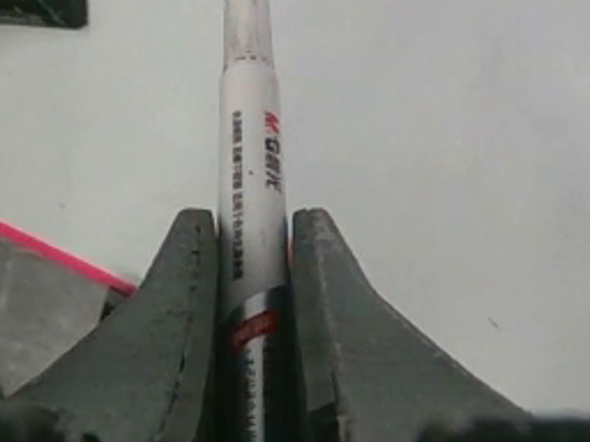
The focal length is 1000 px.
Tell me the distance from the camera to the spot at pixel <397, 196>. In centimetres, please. ~31.8 centimeters
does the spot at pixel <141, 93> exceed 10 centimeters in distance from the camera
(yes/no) yes
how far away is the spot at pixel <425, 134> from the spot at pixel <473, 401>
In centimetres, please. ~22.8 centimeters
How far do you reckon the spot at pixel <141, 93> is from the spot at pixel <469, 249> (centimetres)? ~11.9 centimeters
